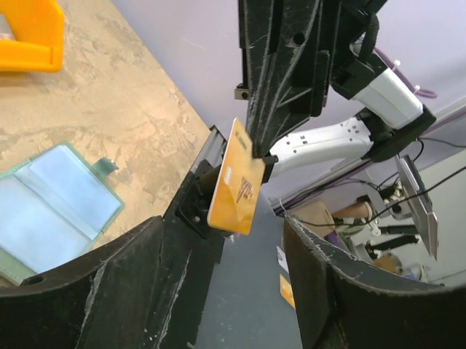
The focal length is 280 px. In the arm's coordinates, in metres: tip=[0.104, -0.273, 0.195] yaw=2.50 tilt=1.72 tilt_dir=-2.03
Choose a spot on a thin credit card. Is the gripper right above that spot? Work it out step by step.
Thin credit card: pixel (231, 209)
Spot straight below the gripper: (222, 223)
Gap right in the picture ≈ 0.004 m
Gap up in the picture ≈ 0.013 m
Picture right, in the arm's axes = (cos(yaw), sin(yaw)) = (cos(2.50), sin(2.50)) = (-0.801, 0.598)
Picture up, in the arm's axes = (-sin(yaw), cos(yaw)) = (-0.598, -0.801)
Move = gap right × picture right + gap up × picture up = 0.004 × (-0.801, 0.598) + 0.013 × (-0.598, -0.801) = (-0.011, -0.008) m
Goal = tip + move = (0.104, -0.273) + (-0.011, -0.008) = (0.093, -0.281) m
Distance to move = √((-0.011)² + (-0.008)²) = 0.014 m
Lined up (within 0.02 m)? 0.014 < 0.02, so yes
